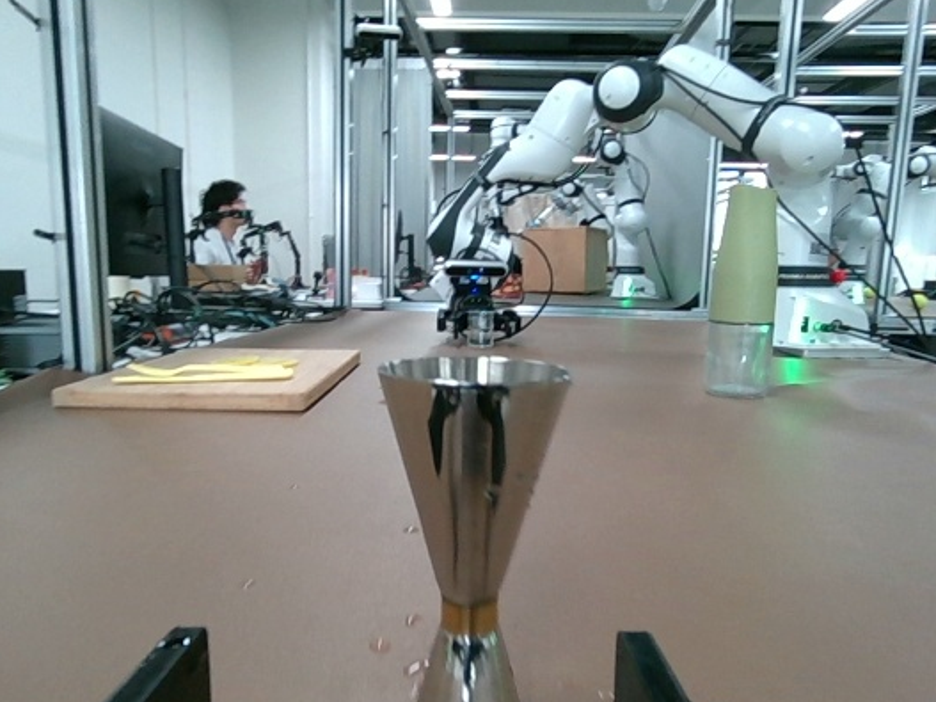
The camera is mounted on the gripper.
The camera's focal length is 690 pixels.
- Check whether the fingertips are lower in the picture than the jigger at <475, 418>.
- Yes.
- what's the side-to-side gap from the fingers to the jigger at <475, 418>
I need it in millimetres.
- Right by 14 millimetres.
